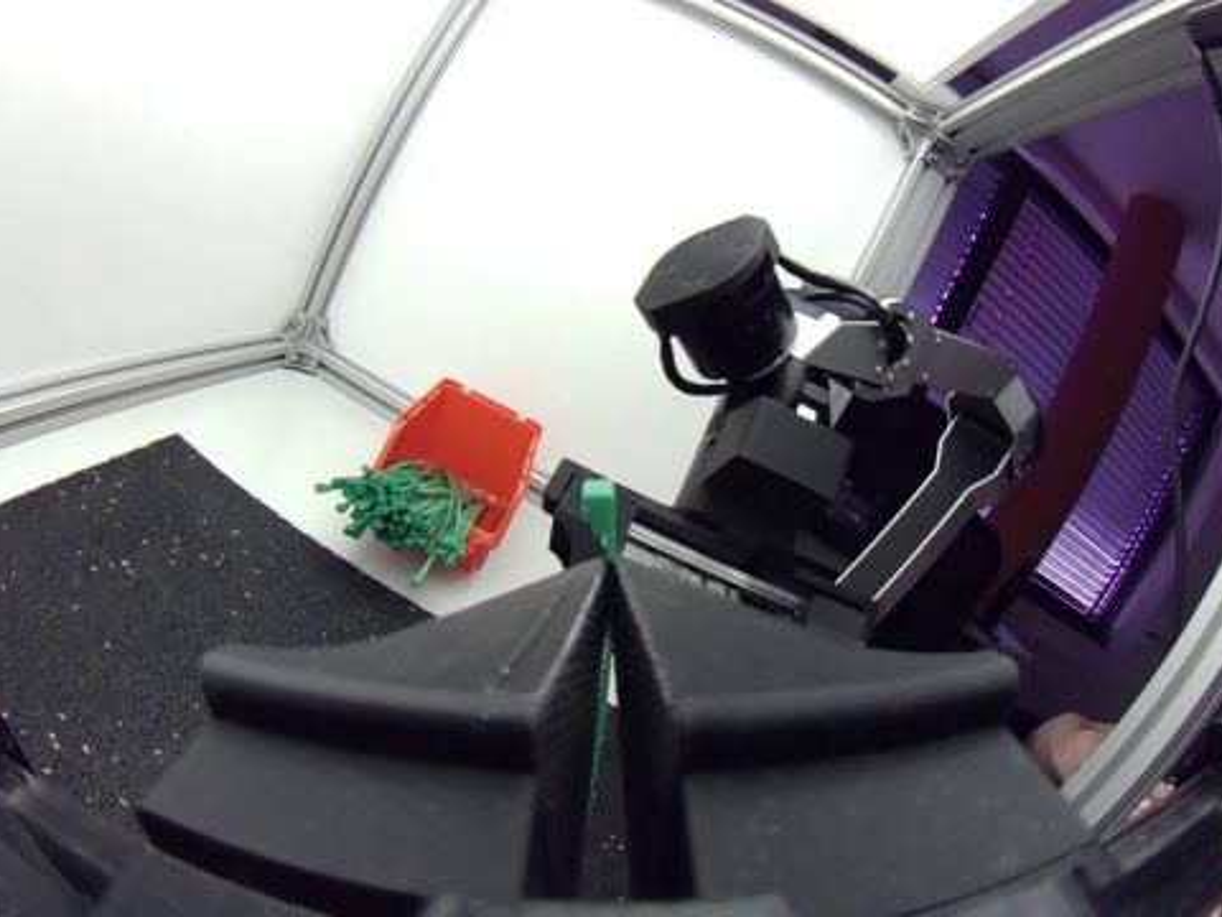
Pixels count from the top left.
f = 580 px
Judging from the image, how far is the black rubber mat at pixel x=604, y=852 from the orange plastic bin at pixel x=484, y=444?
around 51.8 centimeters
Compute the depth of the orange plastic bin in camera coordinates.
around 73.3 centimeters
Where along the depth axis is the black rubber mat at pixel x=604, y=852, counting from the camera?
around 31.5 centimeters
